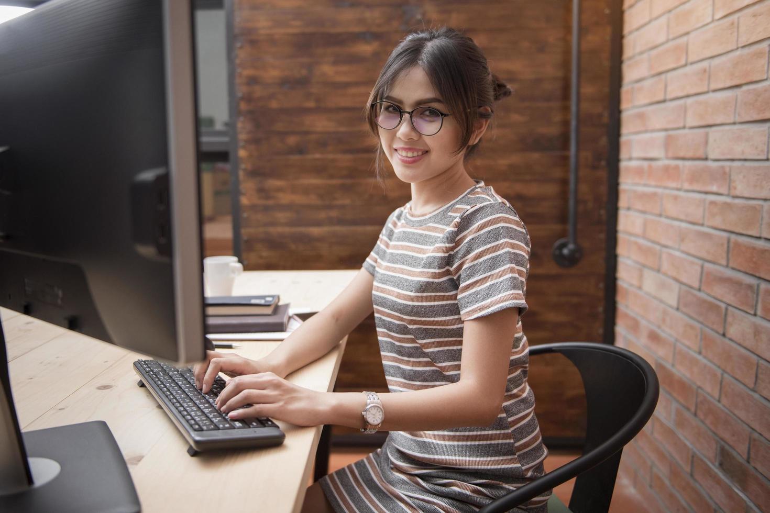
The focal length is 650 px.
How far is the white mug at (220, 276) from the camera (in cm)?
166.8
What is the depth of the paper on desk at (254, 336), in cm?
138.2
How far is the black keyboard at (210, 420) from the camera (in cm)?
87.0
